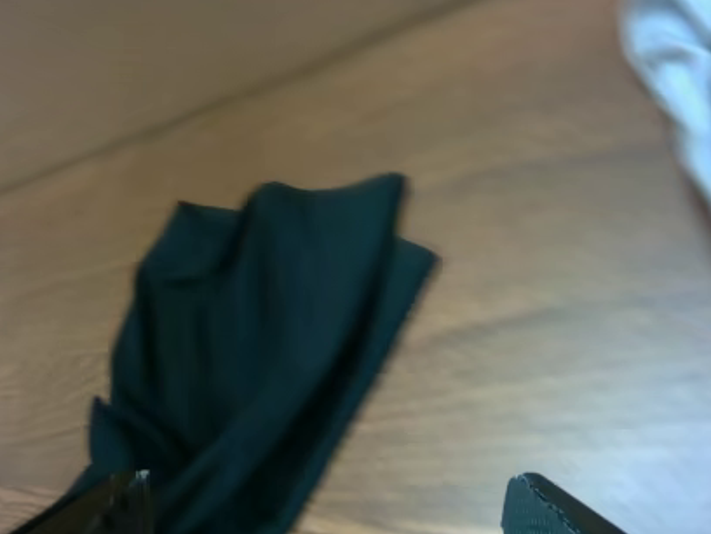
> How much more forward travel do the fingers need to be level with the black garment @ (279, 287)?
About 306 millimetres.
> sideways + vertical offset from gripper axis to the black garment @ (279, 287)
36 millimetres to the left, 96 millimetres down.
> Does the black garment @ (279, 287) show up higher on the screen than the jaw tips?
Yes.
